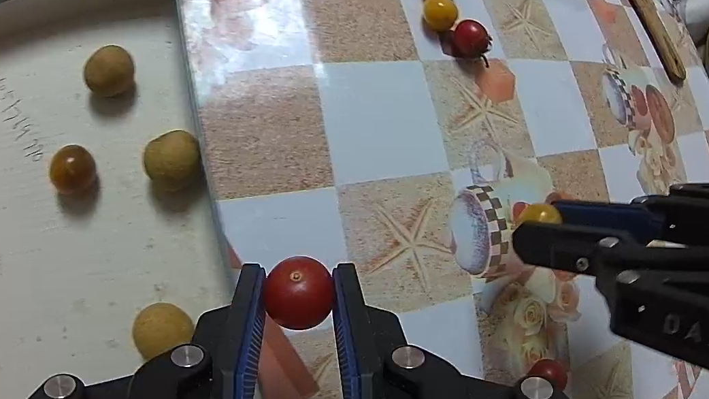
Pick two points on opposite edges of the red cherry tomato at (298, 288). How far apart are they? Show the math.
True size ~ 2.0 cm
Edges: (298, 257), (298, 329)
Apparent size = 329 - 257 = 72 px
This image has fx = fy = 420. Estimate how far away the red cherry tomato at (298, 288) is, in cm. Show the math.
Depth = focal length * true size / apparent size = 420 * 2.0 / 72 = 11.7 cm
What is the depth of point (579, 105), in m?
0.24
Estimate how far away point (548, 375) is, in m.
0.17
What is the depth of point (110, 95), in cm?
18.4
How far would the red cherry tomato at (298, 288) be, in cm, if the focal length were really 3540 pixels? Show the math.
Depth = focal length * true size / apparent size = 3540 * 2.0 / 72 = 98.3 cm
